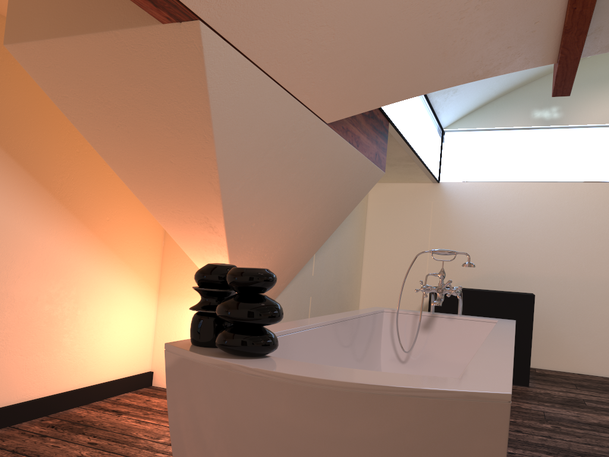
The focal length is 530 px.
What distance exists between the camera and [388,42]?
2073 millimetres

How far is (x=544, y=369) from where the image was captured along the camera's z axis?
17.5 ft

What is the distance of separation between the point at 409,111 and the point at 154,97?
3.01 m

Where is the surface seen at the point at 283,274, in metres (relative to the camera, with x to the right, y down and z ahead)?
(-0.14, 0.17, 3.60)

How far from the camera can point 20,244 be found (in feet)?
8.36

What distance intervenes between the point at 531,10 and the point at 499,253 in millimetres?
3679

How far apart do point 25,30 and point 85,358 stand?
185cm

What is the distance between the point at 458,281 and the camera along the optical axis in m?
5.73

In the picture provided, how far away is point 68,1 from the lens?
1.73m

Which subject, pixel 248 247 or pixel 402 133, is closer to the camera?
pixel 248 247

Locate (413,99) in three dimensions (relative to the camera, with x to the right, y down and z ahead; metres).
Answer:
(0.94, -1.29, 4.55)

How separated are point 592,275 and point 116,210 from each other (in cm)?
453

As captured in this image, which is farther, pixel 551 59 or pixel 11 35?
pixel 551 59

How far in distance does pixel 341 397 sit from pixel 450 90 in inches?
181

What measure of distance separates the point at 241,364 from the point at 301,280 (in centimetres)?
335

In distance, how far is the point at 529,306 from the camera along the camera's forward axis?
443cm

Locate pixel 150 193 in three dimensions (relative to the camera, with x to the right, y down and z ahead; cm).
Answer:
(-71, -26, 242)

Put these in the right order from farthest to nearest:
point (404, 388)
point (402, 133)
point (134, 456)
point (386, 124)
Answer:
point (402, 133), point (386, 124), point (134, 456), point (404, 388)

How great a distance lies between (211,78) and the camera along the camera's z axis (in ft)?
5.68

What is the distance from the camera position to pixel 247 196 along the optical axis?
245 cm

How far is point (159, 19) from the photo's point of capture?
5.08ft

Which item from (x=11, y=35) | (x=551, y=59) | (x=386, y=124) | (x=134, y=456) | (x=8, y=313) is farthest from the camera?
(x=386, y=124)

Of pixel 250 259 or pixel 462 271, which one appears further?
pixel 462 271
